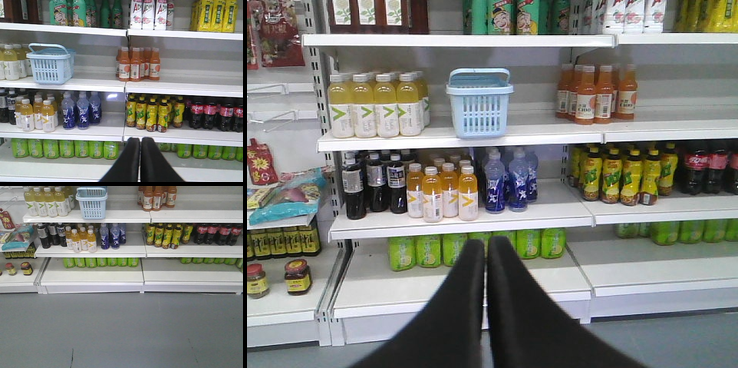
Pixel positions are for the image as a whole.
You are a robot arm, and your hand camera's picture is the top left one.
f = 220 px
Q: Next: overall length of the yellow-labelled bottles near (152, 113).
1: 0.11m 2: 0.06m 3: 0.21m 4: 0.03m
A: 3: 0.21m
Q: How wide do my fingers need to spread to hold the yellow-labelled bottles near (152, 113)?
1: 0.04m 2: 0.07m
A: 2: 0.07m
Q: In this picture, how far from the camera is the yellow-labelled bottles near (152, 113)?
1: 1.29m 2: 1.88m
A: 1: 1.29m
